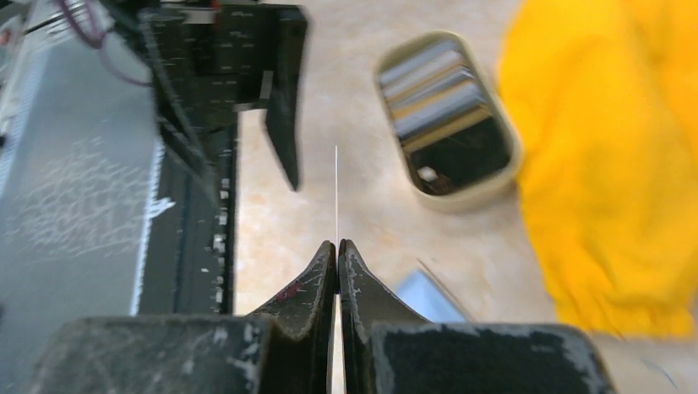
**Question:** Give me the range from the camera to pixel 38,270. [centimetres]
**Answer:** 52.0 centimetres

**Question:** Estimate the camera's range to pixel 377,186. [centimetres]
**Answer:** 38.9 centimetres

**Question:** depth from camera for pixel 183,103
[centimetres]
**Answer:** 22.6 centimetres

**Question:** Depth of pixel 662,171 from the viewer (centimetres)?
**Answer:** 25.5 centimetres

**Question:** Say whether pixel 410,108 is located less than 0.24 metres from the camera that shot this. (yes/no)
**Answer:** no

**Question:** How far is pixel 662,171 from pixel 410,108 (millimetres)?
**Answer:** 207 millimetres

